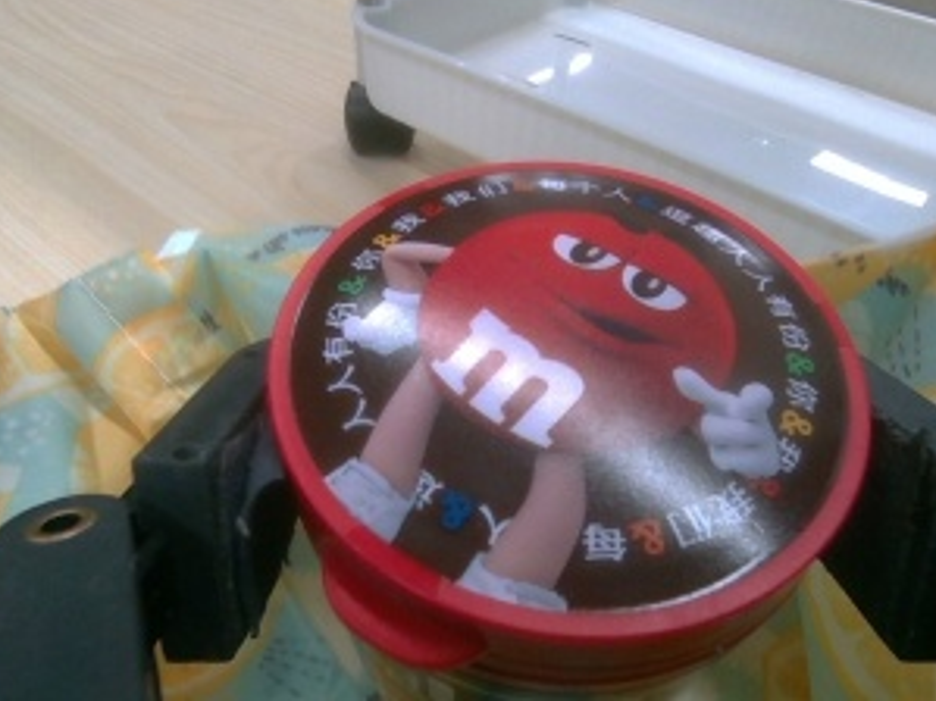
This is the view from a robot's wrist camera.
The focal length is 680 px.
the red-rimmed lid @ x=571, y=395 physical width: 0.06 m
